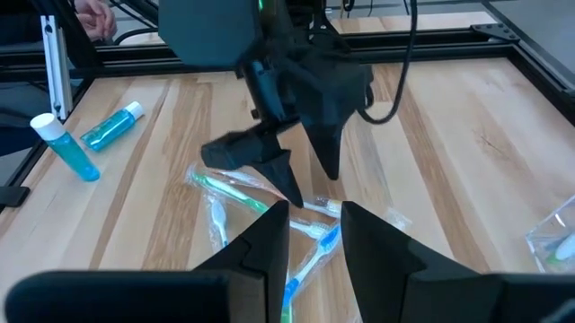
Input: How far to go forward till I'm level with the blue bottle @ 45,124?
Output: 19.7 centimetres
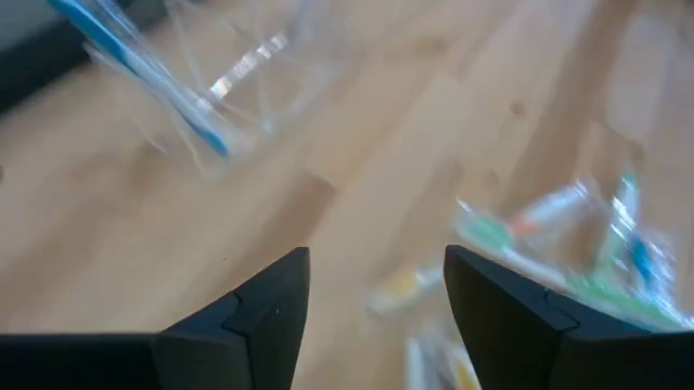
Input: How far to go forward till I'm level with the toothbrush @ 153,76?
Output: 10.1 centimetres
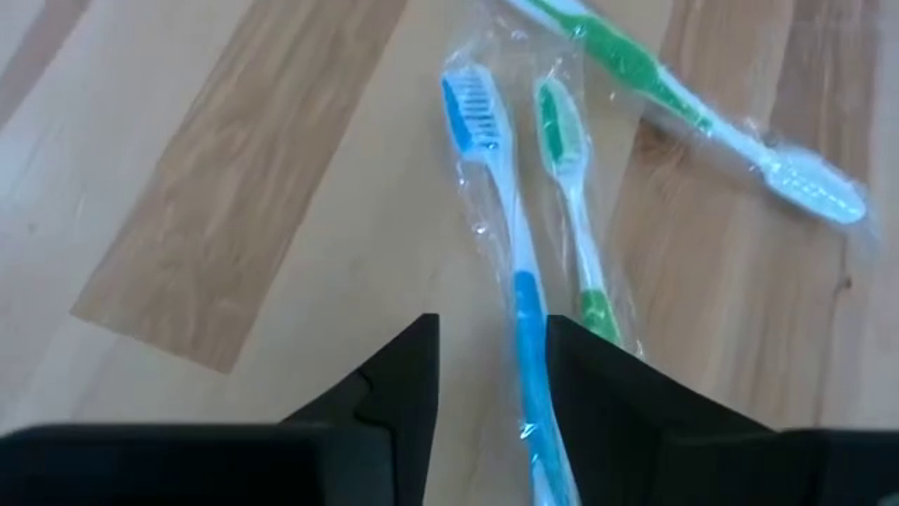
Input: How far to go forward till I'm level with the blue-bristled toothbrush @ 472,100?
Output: 5.3 centimetres
